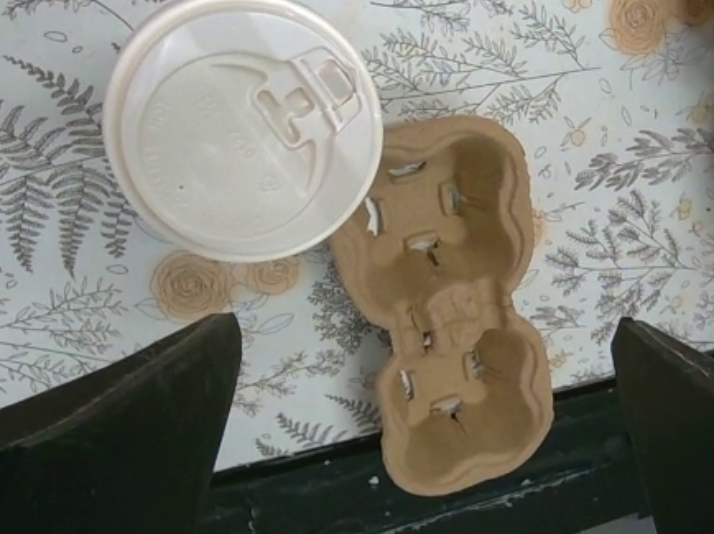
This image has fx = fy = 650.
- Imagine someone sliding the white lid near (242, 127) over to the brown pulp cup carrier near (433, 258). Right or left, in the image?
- right
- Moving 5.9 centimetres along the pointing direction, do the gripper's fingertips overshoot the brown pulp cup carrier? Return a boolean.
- false
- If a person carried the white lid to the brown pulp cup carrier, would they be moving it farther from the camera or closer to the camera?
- farther
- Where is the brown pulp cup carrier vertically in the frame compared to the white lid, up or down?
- down
